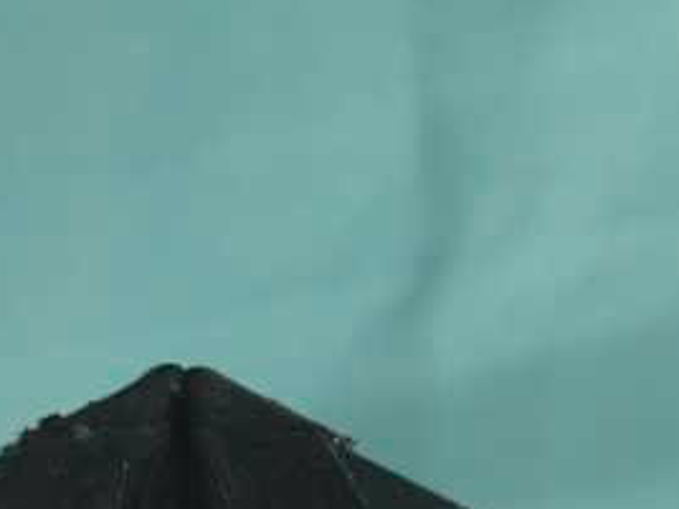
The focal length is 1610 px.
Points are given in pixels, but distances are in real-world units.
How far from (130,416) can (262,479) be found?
0.022 meters

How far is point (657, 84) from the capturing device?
48.8 cm

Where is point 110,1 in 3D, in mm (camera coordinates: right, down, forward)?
(-61, -68, 432)

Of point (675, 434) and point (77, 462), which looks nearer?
point (77, 462)

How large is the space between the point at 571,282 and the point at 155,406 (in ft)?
1.231

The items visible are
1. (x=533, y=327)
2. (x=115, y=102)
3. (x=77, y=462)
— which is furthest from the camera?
(x=533, y=327)

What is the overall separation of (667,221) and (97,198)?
177mm

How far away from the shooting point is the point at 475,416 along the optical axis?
1.711ft

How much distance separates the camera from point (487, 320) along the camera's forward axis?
19.97 inches

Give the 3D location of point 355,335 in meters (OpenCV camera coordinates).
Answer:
(0.005, 0.025, 0.497)

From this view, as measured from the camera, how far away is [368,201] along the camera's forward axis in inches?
18.85

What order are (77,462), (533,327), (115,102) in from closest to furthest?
(77,462)
(115,102)
(533,327)

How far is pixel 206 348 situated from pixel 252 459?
1.179ft

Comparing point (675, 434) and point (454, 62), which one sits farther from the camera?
point (675, 434)

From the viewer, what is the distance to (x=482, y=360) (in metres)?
0.513

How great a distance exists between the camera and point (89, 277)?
18.29 inches

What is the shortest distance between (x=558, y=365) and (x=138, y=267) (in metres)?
0.142

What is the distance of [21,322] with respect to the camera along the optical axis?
465mm

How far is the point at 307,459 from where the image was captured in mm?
128

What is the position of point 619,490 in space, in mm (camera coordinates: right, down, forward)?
(93, 79, 549)

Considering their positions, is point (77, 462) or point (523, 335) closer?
point (77, 462)

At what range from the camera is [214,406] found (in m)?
0.145

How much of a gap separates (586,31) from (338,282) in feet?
0.332
